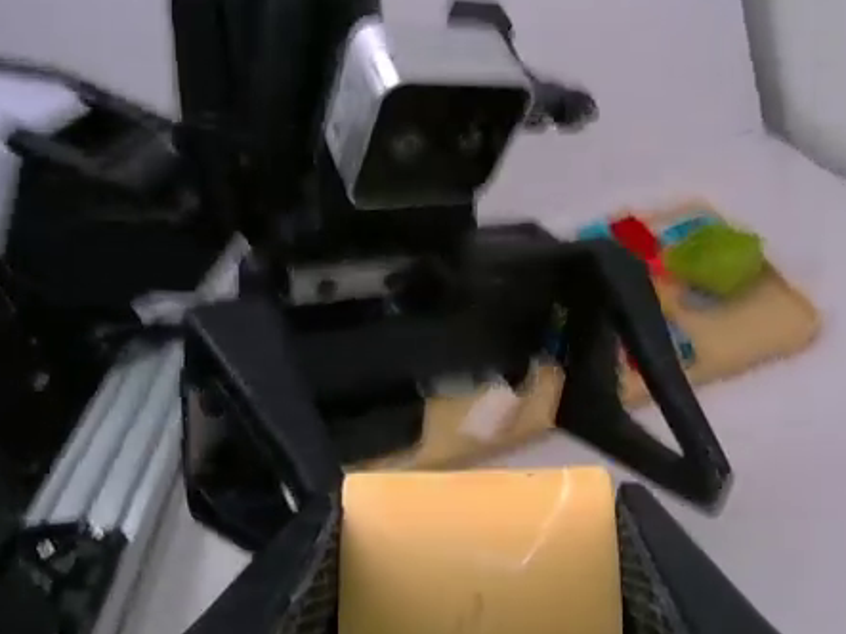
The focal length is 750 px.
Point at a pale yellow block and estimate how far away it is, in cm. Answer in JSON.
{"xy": [480, 573], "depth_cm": 8.1}
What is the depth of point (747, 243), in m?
0.62
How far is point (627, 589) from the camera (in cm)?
8.4
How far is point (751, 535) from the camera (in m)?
0.43
